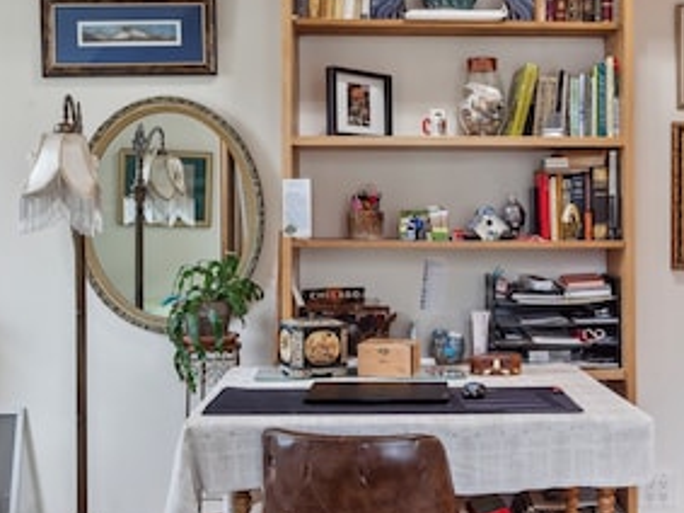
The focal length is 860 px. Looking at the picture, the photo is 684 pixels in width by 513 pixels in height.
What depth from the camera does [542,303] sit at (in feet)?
9.47

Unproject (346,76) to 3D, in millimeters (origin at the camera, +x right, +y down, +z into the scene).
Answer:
(22, -621, 2970)

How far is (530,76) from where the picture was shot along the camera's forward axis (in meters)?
2.90

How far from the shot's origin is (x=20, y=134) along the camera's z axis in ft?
10.6

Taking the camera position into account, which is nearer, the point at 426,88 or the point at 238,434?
the point at 238,434

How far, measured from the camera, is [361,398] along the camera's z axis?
2374 millimetres

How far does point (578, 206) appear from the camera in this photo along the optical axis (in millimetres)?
2897

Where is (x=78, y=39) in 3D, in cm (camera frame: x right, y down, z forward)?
(-94, -78, 318)

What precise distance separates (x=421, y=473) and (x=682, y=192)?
5.76ft

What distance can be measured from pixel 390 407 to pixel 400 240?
31.5 inches

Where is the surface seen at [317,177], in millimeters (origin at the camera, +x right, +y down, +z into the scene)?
(-82, -286, 3150)

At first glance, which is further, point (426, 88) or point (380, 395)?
point (426, 88)

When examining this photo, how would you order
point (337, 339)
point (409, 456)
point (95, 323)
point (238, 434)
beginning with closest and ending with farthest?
point (409, 456), point (238, 434), point (337, 339), point (95, 323)

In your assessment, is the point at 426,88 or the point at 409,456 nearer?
the point at 409,456

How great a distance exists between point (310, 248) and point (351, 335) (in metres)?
0.34

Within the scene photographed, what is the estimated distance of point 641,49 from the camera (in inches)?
121

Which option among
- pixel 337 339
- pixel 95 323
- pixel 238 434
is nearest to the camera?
pixel 238 434

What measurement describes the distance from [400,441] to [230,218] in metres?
1.52

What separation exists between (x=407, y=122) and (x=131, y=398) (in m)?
1.43

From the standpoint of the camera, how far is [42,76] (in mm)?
3211

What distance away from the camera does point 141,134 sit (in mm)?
3181

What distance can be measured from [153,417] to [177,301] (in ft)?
1.56

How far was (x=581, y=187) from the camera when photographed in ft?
9.50
